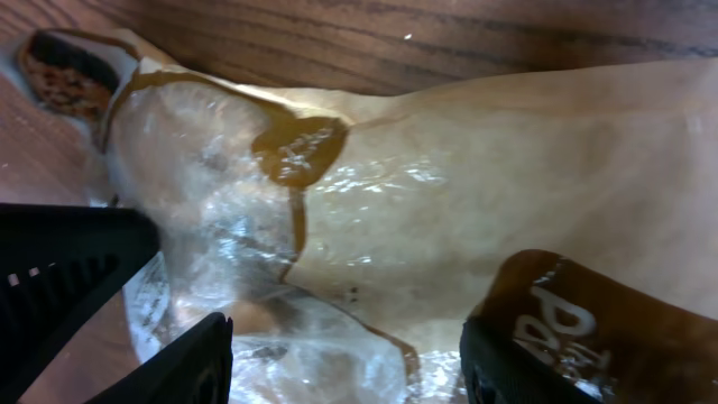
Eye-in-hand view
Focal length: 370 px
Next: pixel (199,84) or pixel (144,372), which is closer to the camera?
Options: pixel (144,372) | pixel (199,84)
pixel (144,372)
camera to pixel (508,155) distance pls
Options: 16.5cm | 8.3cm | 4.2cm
8.3cm
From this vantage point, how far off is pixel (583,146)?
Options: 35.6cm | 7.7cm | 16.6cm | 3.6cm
7.7cm
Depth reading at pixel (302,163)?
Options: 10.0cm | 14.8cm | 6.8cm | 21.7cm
10.0cm
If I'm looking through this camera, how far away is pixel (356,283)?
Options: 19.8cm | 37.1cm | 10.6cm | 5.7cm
10.6cm
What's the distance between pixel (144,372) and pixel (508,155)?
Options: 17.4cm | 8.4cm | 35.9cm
8.4cm
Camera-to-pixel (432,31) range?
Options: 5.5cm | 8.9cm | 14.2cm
8.9cm
